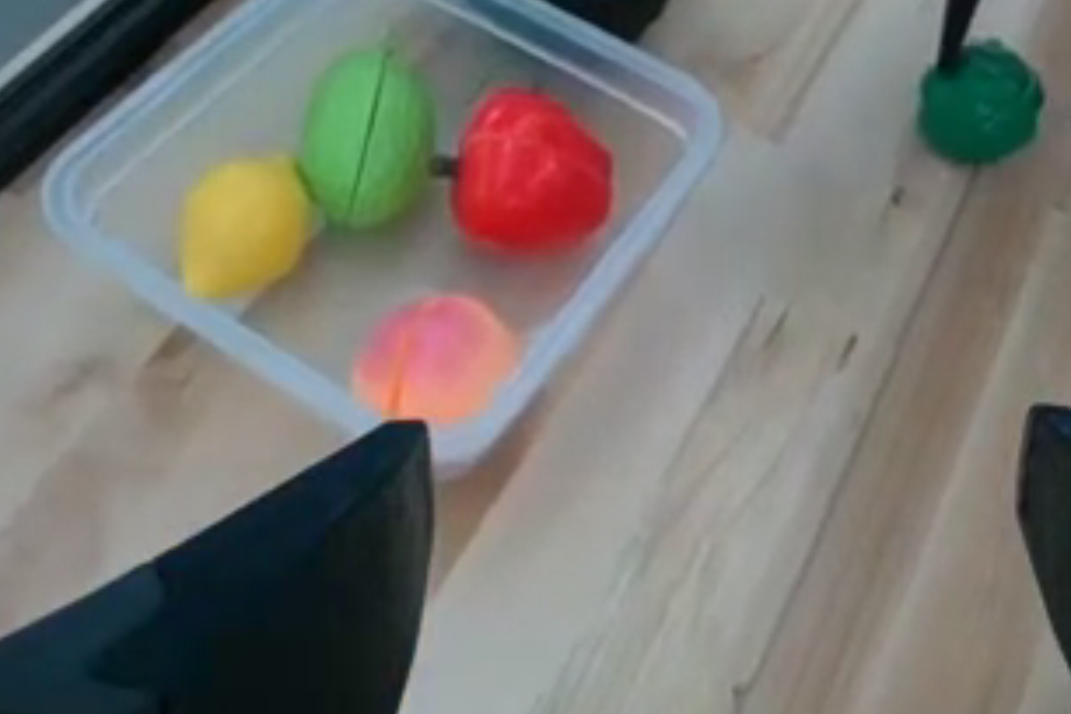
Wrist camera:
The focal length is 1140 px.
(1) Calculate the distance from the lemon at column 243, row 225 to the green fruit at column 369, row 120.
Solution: approx. 0.058 m
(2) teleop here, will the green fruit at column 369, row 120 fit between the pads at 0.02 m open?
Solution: no
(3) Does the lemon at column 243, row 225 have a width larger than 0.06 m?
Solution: no
